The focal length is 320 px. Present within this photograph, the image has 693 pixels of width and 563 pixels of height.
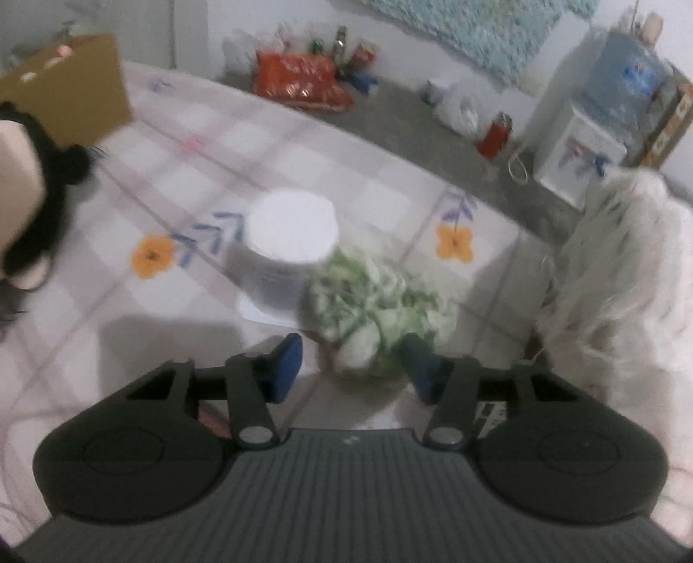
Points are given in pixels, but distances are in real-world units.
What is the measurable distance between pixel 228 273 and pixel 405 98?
1.307 m

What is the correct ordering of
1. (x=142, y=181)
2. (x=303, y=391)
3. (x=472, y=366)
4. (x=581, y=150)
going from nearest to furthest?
(x=472, y=366), (x=303, y=391), (x=142, y=181), (x=581, y=150)

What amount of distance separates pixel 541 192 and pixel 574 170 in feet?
0.650

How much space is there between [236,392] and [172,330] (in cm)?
14.1

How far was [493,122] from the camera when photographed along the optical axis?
1164 mm

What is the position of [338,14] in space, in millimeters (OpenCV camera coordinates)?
(-58, -1226, 1122)

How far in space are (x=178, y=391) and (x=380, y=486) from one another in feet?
0.176

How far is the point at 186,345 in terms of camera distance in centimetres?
18.2

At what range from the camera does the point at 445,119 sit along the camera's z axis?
1.159 m

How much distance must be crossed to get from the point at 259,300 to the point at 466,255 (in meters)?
0.154

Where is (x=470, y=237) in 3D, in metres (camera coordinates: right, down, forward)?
(0.095, -0.034, 0.246)

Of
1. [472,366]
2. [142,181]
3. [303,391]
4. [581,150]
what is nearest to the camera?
[472,366]

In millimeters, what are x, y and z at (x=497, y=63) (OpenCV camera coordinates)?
(605, -899, 1026)

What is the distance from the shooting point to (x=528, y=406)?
63 mm

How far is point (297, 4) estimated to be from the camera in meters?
1.124

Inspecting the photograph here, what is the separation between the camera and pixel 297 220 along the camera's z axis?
170 millimetres

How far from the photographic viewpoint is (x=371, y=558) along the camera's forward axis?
33 millimetres

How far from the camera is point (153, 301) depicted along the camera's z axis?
19.1 cm

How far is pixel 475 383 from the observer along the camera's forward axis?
7.7 centimetres

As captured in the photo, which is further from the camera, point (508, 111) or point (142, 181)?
point (508, 111)

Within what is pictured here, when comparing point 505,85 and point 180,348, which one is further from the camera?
point 505,85

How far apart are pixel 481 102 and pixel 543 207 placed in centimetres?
57.0
